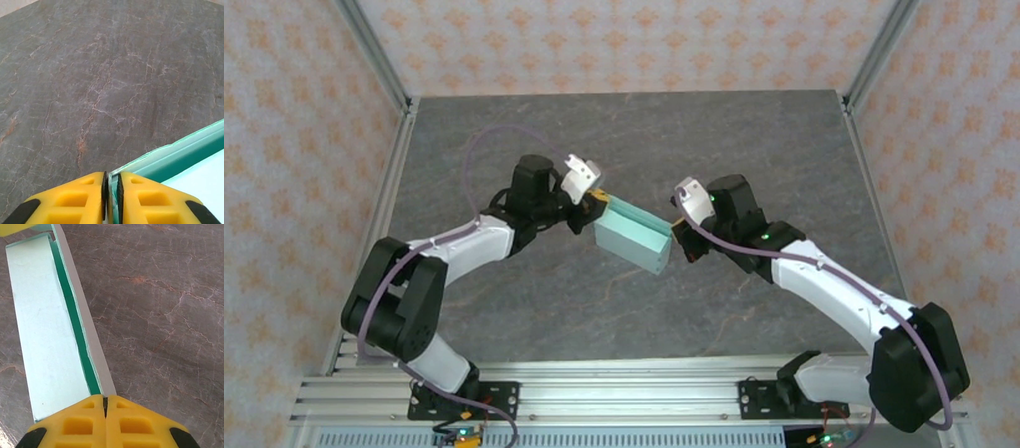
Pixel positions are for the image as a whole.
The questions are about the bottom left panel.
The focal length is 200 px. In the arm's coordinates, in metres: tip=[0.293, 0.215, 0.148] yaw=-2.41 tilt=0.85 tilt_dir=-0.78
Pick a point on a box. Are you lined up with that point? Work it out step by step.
Box: pixel (43, 336)
Spot straight below the gripper: (116, 409)
Error right in the image ~ -0.046 m
Error up in the image ~ 0.046 m
Image right, in the arm's axes = (cos(yaw), sin(yaw)) = (cos(-2.41), sin(-2.41)) = (-0.744, -0.668)
Image up, in the arm's axes = (-sin(yaw), cos(yaw)) = (0.668, -0.744)
Move = error right * image right + error up * image up = -0.046 * (-0.744, -0.668) + 0.046 * (0.668, -0.744) = (0.065, -0.003) m
Goal = tip + move = (0.293, 0.215) + (0.065, -0.003) = (0.358, 0.212) m
Length of the move = sqrt(0.065**2 + (-0.003)**2) = 0.065 m
Lined up (within 0.02 m)? 0.065 >= 0.02, so no
